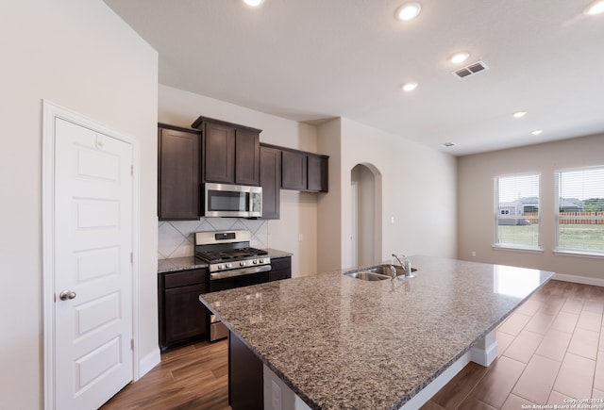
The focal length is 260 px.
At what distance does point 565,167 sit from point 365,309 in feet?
21.1

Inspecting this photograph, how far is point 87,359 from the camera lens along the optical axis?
181 centimetres

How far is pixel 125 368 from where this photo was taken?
2115 millimetres

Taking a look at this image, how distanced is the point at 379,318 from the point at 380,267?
128cm

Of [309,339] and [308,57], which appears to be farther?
[308,57]

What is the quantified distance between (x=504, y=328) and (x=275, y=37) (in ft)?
13.5

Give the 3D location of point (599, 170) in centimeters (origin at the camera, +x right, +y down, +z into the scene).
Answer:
(568, -67, 503)

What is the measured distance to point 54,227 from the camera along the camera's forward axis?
1.58 m

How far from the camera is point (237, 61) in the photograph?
8.59 ft

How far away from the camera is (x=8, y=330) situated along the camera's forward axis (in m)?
1.34

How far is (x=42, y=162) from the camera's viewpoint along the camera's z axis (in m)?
1.51

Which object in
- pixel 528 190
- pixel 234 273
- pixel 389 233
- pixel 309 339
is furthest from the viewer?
pixel 528 190

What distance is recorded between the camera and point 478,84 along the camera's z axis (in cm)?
306

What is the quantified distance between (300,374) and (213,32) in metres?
2.51

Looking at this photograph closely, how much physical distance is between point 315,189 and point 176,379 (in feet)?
9.38

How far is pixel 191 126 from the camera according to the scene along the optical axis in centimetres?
325

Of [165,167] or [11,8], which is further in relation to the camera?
[165,167]

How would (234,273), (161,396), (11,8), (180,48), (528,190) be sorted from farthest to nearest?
(528,190)
(234,273)
(180,48)
(161,396)
(11,8)

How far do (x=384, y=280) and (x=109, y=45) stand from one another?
2782 millimetres

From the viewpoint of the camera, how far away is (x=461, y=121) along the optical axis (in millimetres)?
4277

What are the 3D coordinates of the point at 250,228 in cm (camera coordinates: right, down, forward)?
(-74, 34, 377)

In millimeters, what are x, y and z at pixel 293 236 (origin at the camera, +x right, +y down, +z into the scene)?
(-128, 497, 4203)

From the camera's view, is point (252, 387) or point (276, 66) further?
point (276, 66)
